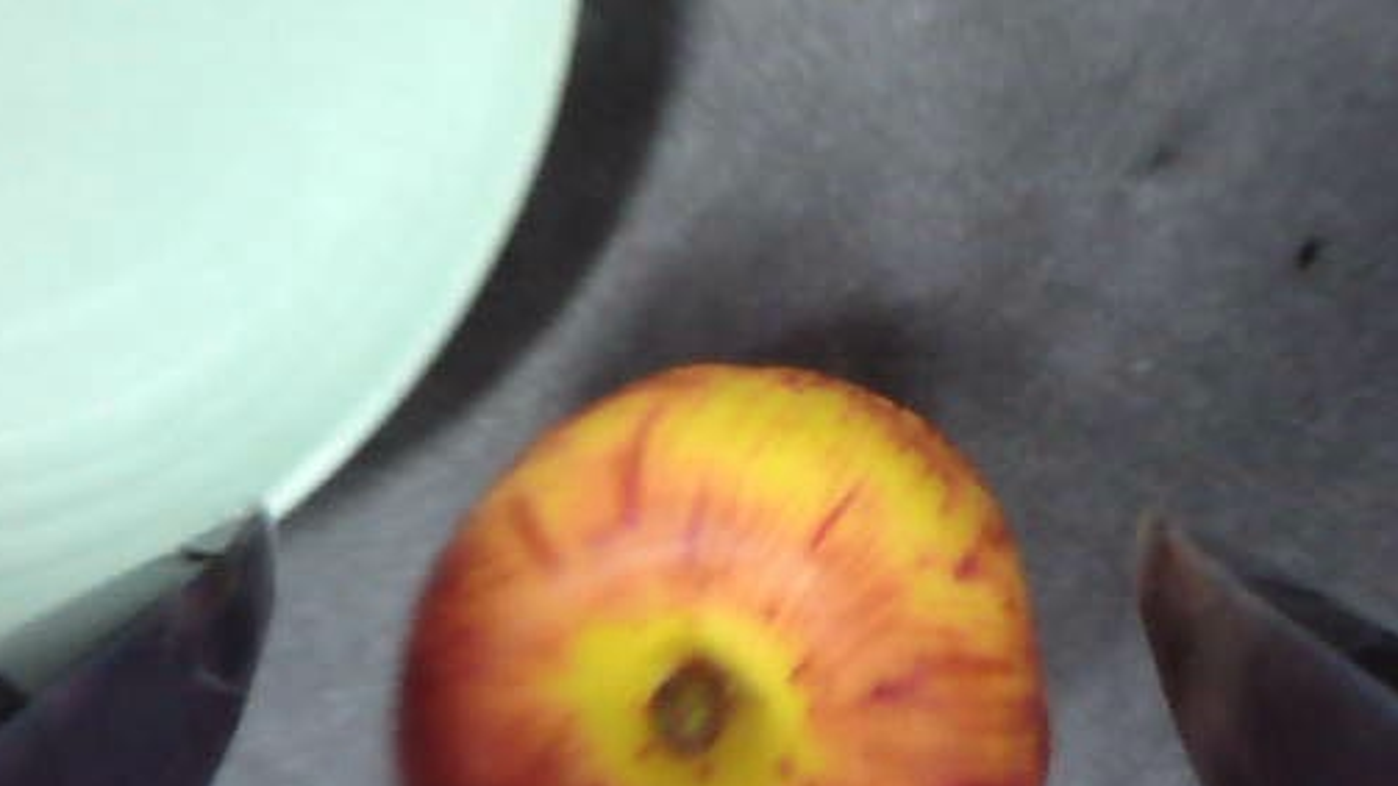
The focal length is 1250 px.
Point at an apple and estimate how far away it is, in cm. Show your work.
Position in the image: (735, 656)
Opposite edges: (404, 669), (1040, 669)
Apparent size = 1040 - 404 = 636 px
True size ≈ 6.3 cm
Distance = focal length * true size / apparent size = 1250 * 6.3 / 636 = 12.4 cm
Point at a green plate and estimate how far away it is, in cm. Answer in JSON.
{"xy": [140, 115], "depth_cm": 18.7}
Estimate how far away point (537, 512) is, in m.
0.126
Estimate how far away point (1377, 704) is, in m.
0.096
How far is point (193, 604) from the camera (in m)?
0.111
